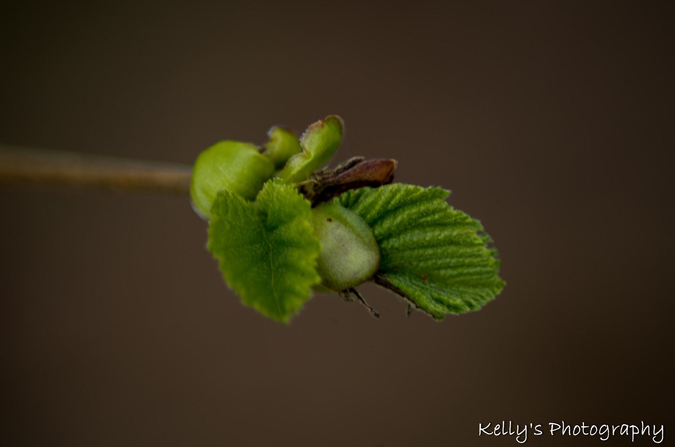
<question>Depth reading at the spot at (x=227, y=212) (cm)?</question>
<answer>roughly 4.4 cm</answer>
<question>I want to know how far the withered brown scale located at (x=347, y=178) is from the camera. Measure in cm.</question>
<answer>roughly 4.8 cm</answer>
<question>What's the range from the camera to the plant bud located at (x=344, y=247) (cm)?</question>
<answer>roughly 4.5 cm</answer>
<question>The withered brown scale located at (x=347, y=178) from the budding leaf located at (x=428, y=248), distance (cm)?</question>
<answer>roughly 0.9 cm</answer>
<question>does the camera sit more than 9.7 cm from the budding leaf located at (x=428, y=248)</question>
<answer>no</answer>
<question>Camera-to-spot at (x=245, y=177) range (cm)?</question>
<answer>roughly 4.8 cm</answer>
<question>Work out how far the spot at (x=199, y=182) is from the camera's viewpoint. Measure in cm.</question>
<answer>roughly 4.7 cm</answer>
